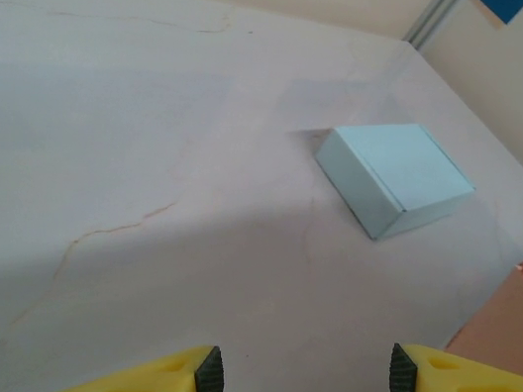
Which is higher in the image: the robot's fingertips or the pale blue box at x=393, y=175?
the pale blue box at x=393, y=175
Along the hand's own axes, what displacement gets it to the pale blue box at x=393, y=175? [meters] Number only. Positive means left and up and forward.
-0.081, -0.044, 0.266
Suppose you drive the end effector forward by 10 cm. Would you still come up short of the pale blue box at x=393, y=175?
yes
